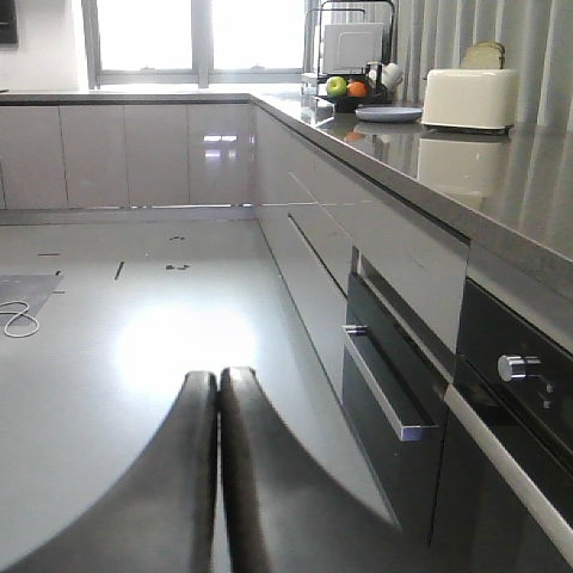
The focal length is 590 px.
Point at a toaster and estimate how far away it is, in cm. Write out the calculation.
Position in the image: (464, 100)
Edges: (470, 69), (470, 130)
Apparent size = 130 - 69 = 61 px
Actual size: about 14.6 cm
Depth = focal length * actual size / apparent size = 590 * 14.6 / 61 = 141.2 cm
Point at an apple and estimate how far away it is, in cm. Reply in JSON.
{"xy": [334, 84], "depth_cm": 208.7}
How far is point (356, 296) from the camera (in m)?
1.391
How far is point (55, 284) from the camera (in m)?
2.715
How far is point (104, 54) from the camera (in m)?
4.168
